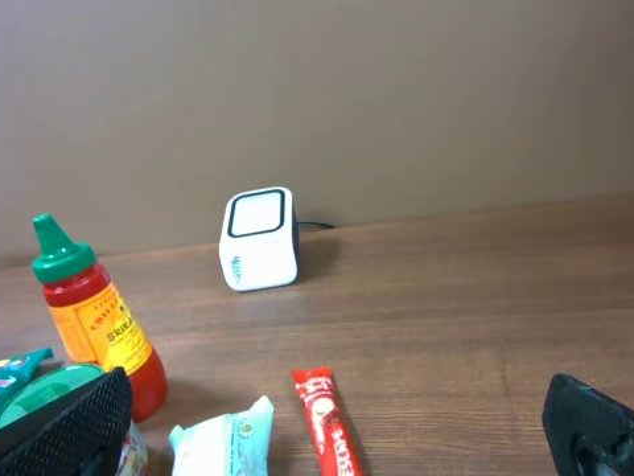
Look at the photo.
<question>To slide the packet located at x=219, y=448 away from the centre of the photo, which side of it should I push, right or left?</question>
<answer>Right</answer>
<question>Is the packet located at x=219, y=448 closest to the left or right edge of the photo?</question>
<answer>Left</answer>
